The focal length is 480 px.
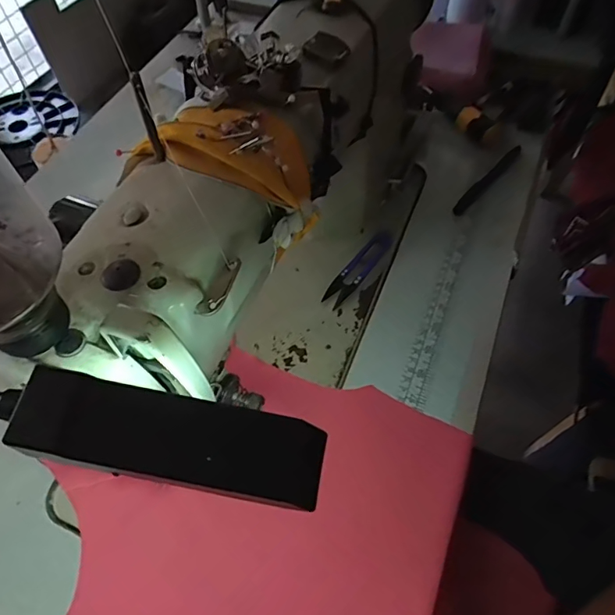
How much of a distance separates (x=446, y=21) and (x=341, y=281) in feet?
1.41

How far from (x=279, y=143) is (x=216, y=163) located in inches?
1.70

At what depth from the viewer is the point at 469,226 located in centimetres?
51.2

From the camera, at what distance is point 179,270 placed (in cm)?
22.3

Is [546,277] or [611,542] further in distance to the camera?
[546,277]

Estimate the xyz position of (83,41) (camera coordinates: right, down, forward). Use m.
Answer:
(-0.816, -0.967, 1.763)

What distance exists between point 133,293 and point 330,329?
25.8cm

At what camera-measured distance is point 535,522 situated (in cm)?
51.2

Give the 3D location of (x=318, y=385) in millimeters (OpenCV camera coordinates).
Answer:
(10, 68, 420)

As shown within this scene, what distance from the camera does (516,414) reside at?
111.6 cm

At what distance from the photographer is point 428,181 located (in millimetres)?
550

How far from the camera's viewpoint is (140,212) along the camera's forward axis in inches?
9.41

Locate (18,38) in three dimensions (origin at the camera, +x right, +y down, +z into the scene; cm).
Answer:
(-95.6, -88.9, 160.2)

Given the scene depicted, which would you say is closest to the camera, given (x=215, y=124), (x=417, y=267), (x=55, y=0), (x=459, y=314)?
(x=215, y=124)

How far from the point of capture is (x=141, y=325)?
0.17m

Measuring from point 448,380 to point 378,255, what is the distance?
14.3 cm

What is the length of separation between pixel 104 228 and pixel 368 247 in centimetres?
30.3

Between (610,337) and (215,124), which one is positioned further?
(610,337)

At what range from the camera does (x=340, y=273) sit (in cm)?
48.0

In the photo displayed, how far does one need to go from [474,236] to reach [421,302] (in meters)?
0.10

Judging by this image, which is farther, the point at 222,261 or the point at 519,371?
the point at 519,371

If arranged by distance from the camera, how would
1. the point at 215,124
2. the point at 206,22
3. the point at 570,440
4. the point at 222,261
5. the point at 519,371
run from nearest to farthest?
the point at 222,261 < the point at 215,124 < the point at 206,22 < the point at 570,440 < the point at 519,371

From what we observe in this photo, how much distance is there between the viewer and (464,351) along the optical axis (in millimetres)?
433
